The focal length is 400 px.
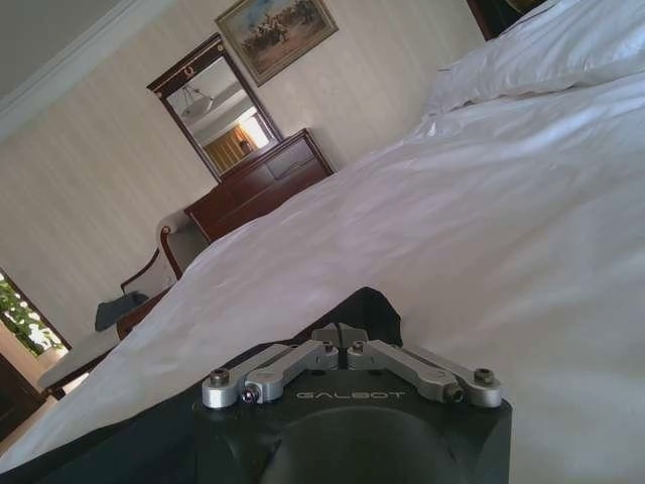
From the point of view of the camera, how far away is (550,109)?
547 millimetres

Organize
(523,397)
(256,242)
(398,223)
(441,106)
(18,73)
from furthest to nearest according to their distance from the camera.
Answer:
(18,73), (441,106), (256,242), (398,223), (523,397)

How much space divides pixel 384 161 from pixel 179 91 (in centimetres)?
289.5

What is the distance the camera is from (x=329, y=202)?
3.075 ft

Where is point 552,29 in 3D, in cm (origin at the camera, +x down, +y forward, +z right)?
(-35.1, 63.8, 38.1)

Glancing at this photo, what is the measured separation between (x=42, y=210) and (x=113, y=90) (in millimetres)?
1318

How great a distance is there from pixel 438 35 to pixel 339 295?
329.5cm

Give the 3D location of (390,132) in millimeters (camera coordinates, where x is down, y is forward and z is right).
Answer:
(-951, 3322, 607)

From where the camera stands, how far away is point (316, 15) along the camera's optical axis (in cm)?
310.2

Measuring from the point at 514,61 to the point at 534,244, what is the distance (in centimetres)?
60.2

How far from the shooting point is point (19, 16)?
258.7 cm

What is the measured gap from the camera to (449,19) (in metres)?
3.063

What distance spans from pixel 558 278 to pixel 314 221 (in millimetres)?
624

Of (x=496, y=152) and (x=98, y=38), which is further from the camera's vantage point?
(x=98, y=38)

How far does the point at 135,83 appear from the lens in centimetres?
330.5

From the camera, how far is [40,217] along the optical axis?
3656mm

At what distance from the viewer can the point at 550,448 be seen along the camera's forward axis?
155 millimetres

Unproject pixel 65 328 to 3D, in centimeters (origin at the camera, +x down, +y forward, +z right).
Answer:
(83.0, 396.3, -255.1)

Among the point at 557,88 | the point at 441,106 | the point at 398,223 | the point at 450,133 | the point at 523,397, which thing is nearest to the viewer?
the point at 523,397

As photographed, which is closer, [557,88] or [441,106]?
[557,88]

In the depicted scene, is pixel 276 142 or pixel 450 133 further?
pixel 276 142

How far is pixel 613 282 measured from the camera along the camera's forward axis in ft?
0.664

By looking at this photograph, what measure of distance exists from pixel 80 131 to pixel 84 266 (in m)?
1.258
